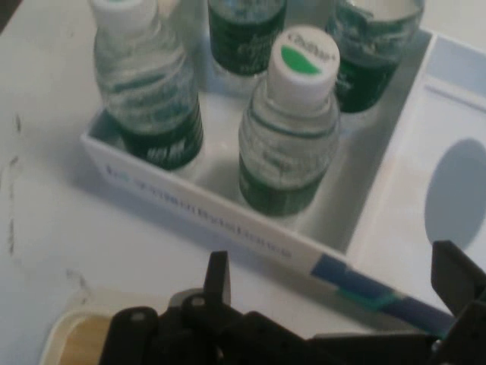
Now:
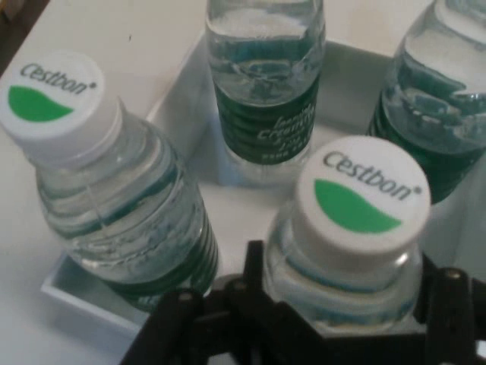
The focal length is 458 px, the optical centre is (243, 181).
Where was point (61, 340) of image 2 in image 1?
[83, 192]
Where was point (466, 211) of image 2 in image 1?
[388, 123]
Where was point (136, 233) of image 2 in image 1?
[154, 90]
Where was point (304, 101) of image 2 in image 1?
[273, 24]
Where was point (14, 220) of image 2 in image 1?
[44, 106]
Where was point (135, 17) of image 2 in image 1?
out of view
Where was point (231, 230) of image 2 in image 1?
[213, 126]
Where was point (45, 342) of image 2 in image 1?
[71, 193]
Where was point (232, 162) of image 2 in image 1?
[217, 73]
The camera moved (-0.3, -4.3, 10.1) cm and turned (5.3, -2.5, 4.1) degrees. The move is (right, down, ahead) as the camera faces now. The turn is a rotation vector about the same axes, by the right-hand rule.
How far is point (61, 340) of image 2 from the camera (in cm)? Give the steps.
Same point in image 1: (83, 192)
Lens distortion: small
With the camera's turn undone = (83, 192) rotated by (-5.3, 2.5, -4.1) degrees = (107, 245)
Shift in y = 245 - 340 = -95 px
Pixels from centre = 245 - 181 = 64 px
Depth = (focal length * move down - pixels from centre * move ahead) / shift = (458 * (-4.3) - 64 * 10.1) / (-95) = (-1969.4 - 646.4) / (-95) = -2615.8 / (-95) = 27.5 cm
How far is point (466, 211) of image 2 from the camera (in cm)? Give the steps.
Same point in image 1: (388, 123)
Lens distortion: small
With the camera's turn undone = (388, 123) rotated by (-5.3, 2.5, -4.1) degrees = (406, 154)
Shift in x = 406 - 466 = -60 px
Pixels from centre = 406 - 243 = 163 px
Depth = (focal length * move right - pixels from centre * move ahead) / shift = (458 * (-0.3) - 163 * 10.1) / (-60) = (-137.4 - 1646.3) / (-60) = -1783.7 / (-60) = 29.7 cm
